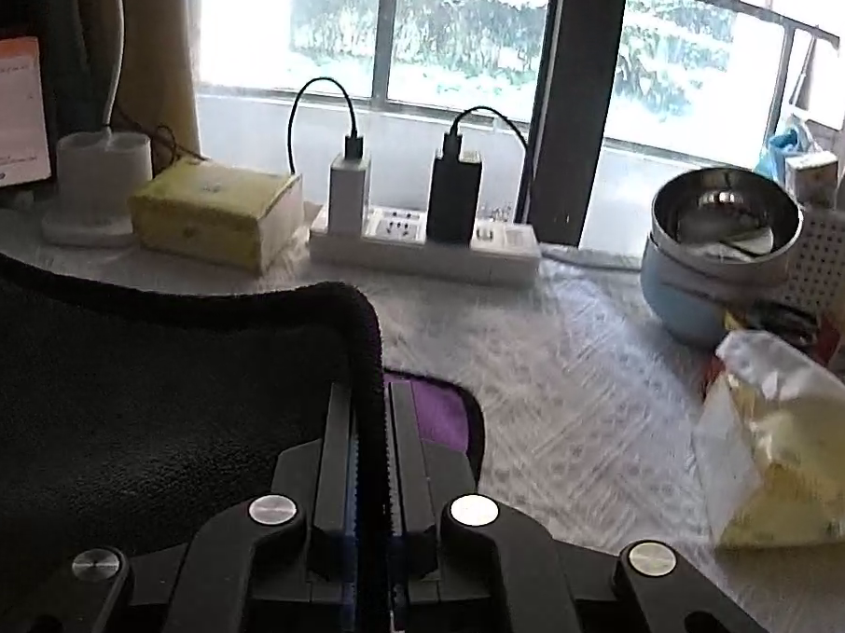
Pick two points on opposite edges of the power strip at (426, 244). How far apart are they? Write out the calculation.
Actual span: about 19.0 cm
Endpoints: (309, 230), (540, 258)
Span in pixels = sqrt((540 - 309)^2 + (258 - 230)^2) = 233 px
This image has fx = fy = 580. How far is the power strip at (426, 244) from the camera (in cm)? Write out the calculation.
Distance = focal length * actual span / span in pixels = 580 * 19.0 / 233 = 47.3 cm
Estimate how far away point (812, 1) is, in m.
1.471
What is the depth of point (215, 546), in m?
0.068
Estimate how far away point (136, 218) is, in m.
0.451
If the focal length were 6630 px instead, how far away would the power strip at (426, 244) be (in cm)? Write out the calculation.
Distance = focal length * actual span / span in pixels = 6630 * 19.0 / 233 = 540.6 cm
